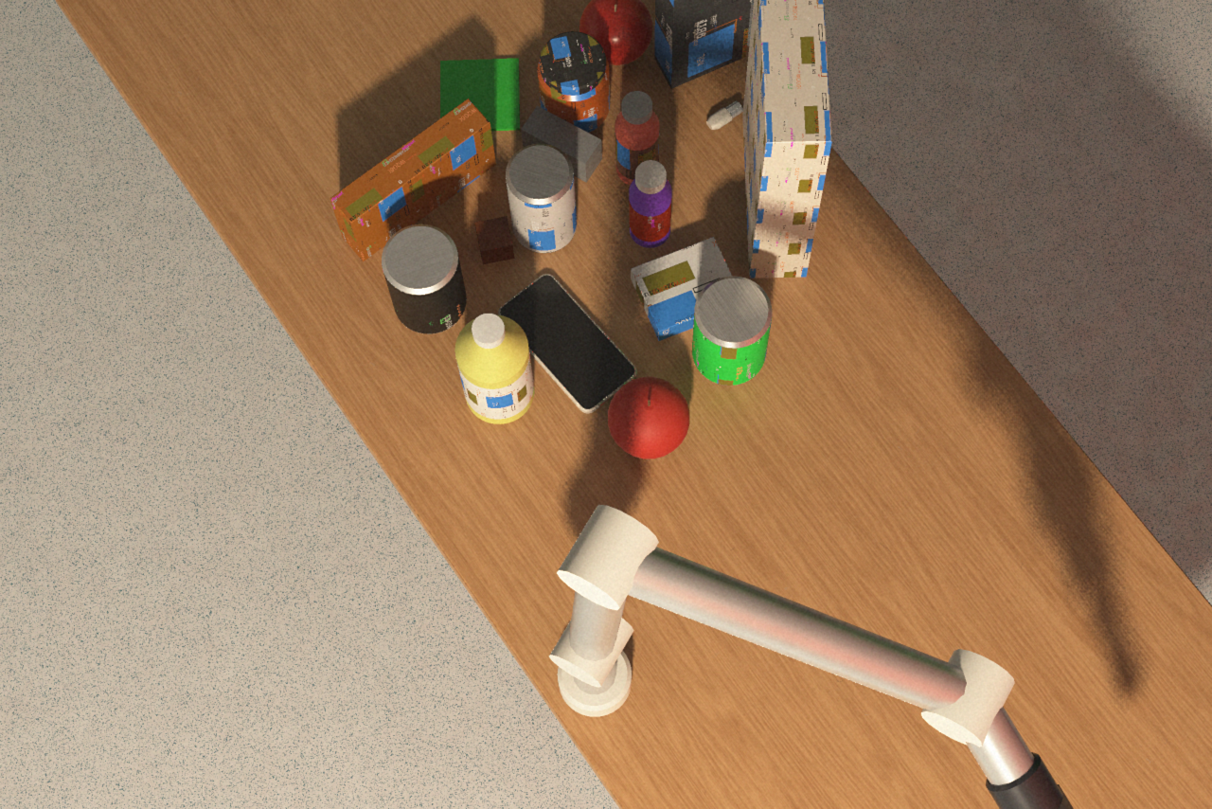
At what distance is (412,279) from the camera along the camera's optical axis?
1962 mm

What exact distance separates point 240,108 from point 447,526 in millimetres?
512

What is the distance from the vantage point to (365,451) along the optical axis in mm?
2712

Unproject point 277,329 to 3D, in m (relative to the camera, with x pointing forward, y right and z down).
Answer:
(2.773, -0.444, -0.102)

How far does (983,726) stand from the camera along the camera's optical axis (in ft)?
5.188

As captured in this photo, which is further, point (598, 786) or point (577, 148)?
point (598, 786)

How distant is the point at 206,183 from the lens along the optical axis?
2.123 m

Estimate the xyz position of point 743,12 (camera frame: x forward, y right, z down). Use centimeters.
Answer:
(207.2, 13.9, -39.6)

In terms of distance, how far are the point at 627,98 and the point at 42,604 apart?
3.733ft

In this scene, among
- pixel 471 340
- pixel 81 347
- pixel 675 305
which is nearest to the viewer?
pixel 471 340

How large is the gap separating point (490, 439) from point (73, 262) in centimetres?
102.7

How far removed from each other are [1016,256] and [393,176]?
109.1 centimetres

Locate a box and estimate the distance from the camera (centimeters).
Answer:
(677, 285), 204.6 centimeters

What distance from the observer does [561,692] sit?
6.246 ft

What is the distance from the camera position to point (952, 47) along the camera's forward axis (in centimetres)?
290.3

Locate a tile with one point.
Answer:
[483, 89]

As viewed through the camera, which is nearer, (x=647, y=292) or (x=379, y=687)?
(x=647, y=292)

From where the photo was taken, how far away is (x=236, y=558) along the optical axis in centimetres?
266.4

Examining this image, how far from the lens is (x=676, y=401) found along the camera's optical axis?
1.964 m
